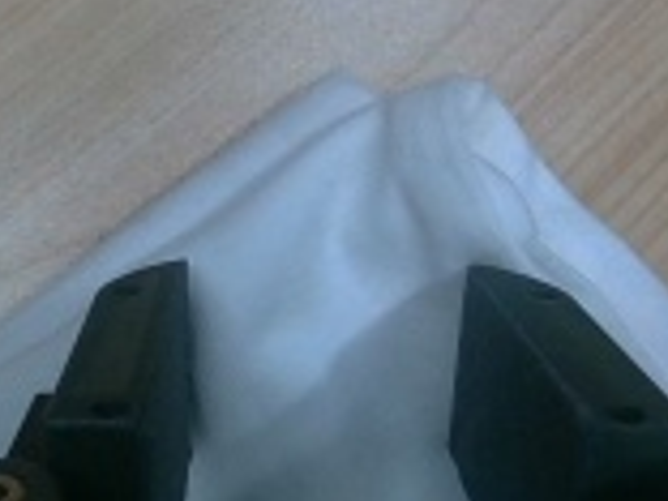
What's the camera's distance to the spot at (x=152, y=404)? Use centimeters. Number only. 7.4
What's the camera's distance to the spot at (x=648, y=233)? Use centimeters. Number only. 13.1
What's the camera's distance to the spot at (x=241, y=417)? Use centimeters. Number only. 10.1
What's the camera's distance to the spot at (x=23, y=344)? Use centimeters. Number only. 11.1
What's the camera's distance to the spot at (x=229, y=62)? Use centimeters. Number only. 13.3
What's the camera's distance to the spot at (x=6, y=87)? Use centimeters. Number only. 12.9
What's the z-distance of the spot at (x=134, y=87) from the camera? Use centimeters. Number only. 13.1
